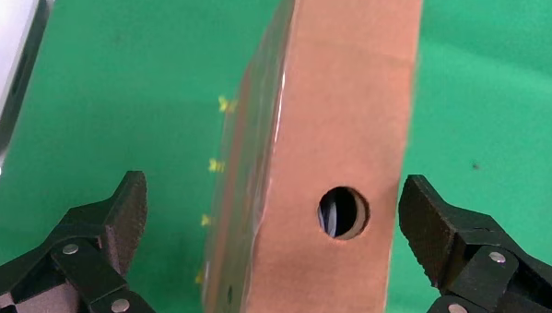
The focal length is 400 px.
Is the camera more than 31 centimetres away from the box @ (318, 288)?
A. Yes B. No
B

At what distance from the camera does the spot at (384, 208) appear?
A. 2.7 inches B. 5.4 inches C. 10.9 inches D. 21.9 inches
B

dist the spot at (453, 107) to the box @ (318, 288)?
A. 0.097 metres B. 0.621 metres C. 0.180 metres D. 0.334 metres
D

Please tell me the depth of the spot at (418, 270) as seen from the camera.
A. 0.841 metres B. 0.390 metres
B

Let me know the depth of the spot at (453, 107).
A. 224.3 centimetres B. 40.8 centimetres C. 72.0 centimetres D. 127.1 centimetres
B

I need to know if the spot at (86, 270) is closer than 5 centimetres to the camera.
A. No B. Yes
A

